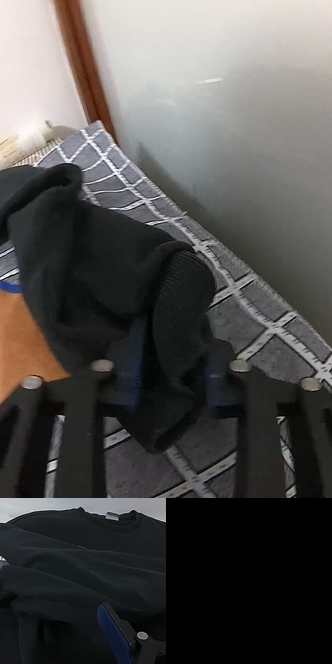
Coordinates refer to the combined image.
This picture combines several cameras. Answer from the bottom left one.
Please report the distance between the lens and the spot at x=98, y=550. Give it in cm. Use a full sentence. Seen from the camera, the spot at x=98, y=550 lies at a depth of 30.1 cm.
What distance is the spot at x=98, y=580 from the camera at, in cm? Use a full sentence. In this image, the depth of the spot at x=98, y=580 is roughly 24.3 cm.
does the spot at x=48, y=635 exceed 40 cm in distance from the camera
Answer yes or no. no
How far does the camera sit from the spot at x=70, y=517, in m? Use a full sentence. Along the camera's viewing axis, the spot at x=70, y=517 is 0.331 m out.
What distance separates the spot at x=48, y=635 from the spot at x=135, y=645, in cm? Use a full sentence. The Euclidean distance from the spot at x=48, y=635 to the spot at x=135, y=645 measures 12.2 cm.
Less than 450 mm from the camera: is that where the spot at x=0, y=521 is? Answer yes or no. yes
